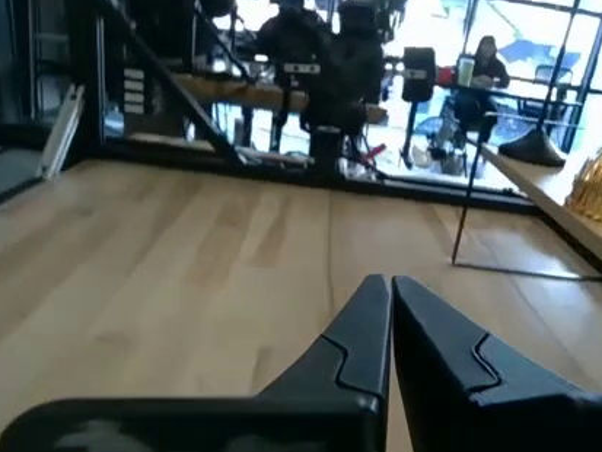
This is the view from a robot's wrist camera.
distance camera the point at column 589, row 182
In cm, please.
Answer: 31.3 cm.
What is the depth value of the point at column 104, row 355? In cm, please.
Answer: 35.9 cm.
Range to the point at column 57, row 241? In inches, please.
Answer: 20.2 in.
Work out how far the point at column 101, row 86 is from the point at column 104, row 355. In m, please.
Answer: 0.504 m.
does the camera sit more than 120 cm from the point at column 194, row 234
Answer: No.
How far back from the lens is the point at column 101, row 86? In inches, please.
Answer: 28.9 in.
